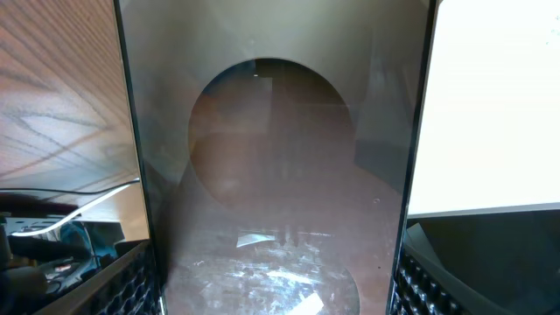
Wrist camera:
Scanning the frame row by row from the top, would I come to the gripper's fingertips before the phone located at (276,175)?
no
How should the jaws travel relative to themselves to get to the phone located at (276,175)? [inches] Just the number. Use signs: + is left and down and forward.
0.0, -1.3, 0.0
